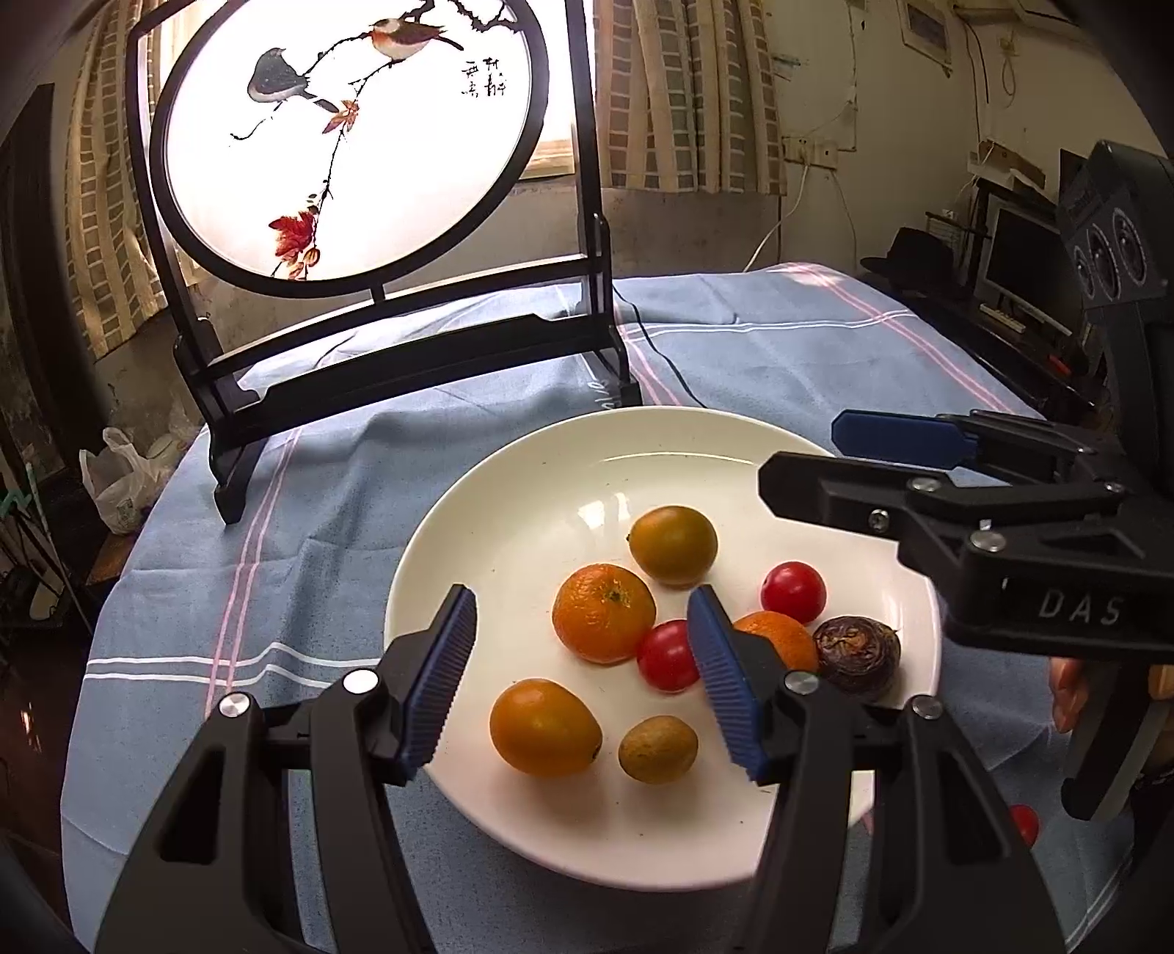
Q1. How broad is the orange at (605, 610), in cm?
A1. 4 cm

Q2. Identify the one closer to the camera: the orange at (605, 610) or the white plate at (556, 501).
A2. The orange

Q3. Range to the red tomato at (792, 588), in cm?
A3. 18 cm

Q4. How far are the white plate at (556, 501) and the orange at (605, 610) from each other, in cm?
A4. 10 cm

